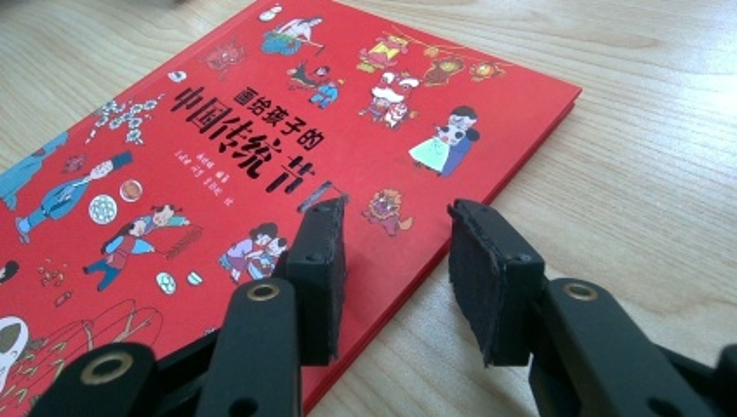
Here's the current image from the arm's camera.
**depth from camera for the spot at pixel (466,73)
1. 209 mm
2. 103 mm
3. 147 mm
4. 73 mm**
3

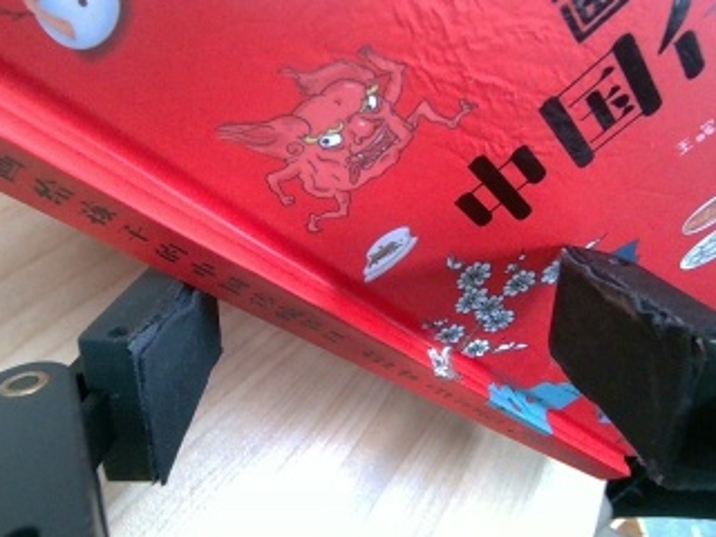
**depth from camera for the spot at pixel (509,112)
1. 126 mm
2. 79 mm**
2

